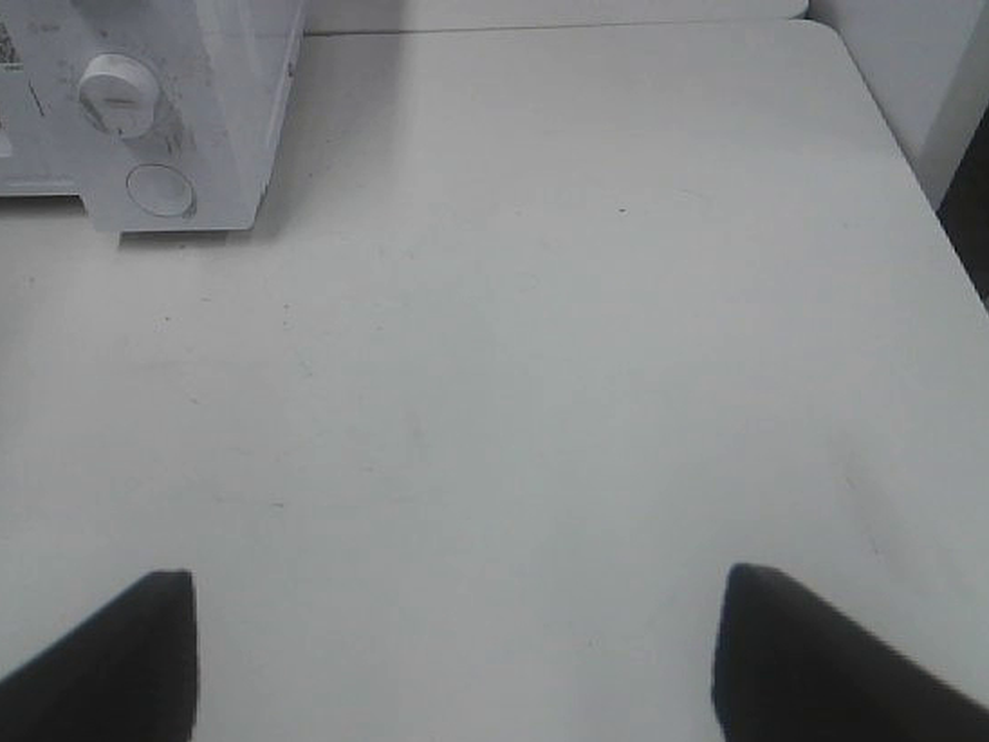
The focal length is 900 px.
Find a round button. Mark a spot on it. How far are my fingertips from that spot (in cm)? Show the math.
Where the fingertips would meet: at (457, 632), depth ≈ 12.0 cm
Round button: at (161, 190), depth ≈ 49.9 cm
Ahead = object depth - fingertip depth = 49.9 - 12.0 = 37.9 cm
Right of the fingertips ≈ -16.3 cm
Down from the fingertips ≈ -14.6 cm
Total distance = √(ahead² + right² + down²) = √(37.9² + (-16.3)² + (-14.6)²) = 43.8 cm
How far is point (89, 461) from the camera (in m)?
0.445
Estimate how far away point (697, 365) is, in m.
0.470
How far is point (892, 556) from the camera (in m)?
0.397
